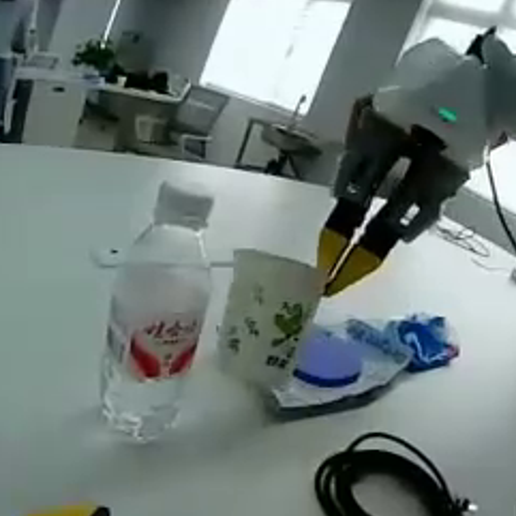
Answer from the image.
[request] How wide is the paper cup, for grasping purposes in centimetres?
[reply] 5.2
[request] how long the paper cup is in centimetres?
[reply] 8.2
